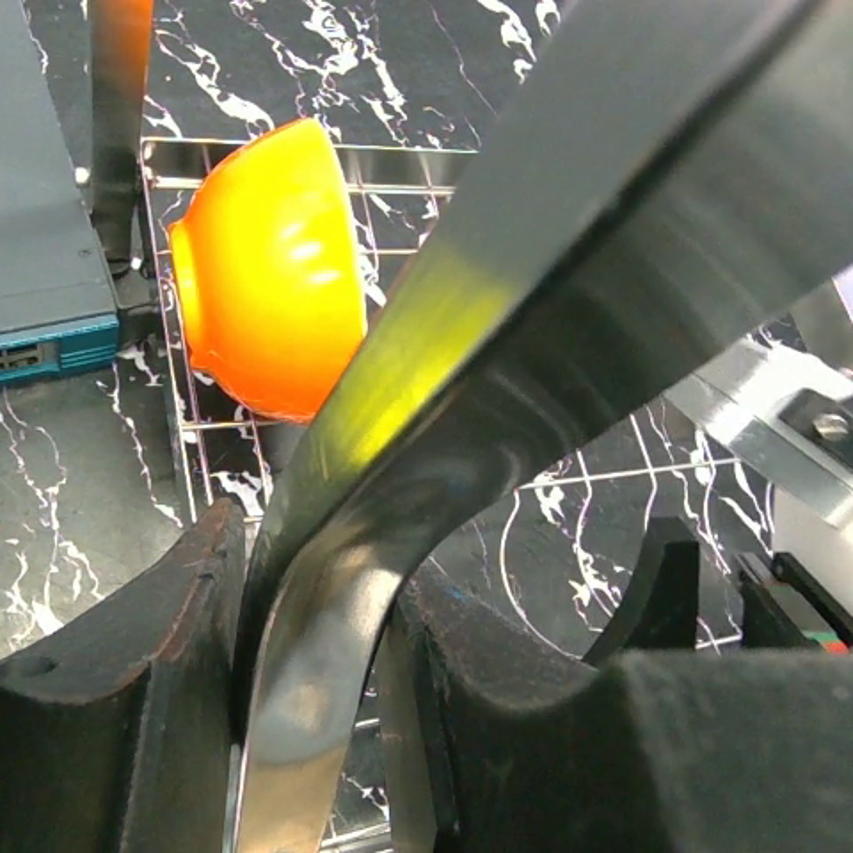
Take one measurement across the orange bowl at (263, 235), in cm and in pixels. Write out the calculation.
Real span ~ 9.6 cm
Edge pixels: (250, 144), (286, 417)
Span in the image = sqrt((286 - 250)**2 + (417 - 144)**2) = 275 px
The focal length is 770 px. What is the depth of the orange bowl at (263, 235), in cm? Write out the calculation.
Distance from the camera = focal length * real span / span in the image = 770 * 9.6 / 275 = 26.9 cm
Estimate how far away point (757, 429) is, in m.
0.165
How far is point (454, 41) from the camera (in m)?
0.504
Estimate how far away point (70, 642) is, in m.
0.083
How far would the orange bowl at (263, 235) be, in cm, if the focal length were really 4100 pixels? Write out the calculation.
Distance from the camera = focal length * real span / span in the image = 4100 * 9.6 / 275 = 143.1 cm
